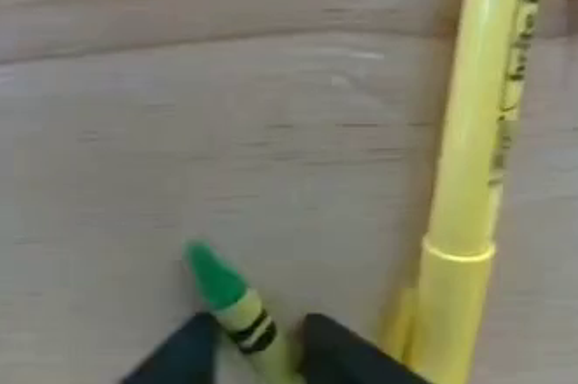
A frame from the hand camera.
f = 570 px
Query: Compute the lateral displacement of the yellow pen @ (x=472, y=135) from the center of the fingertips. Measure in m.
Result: Looks like 0.027 metres to the right.
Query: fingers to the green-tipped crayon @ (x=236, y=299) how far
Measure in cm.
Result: 1.9 centimetres in a straight line.
